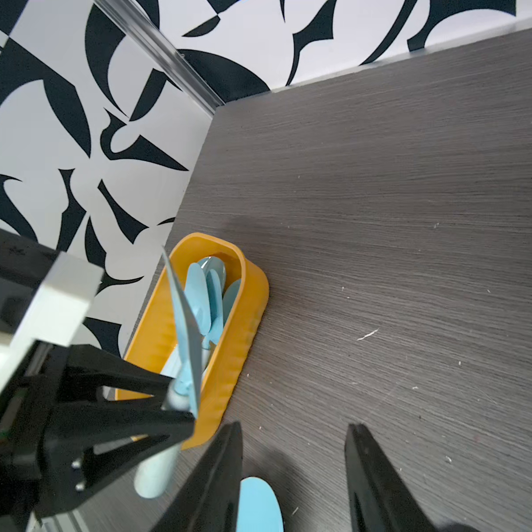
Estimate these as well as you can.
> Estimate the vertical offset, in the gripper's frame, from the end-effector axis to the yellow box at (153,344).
Move 0.190 m down.
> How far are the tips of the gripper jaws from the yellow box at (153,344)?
It measures 0.389 m.
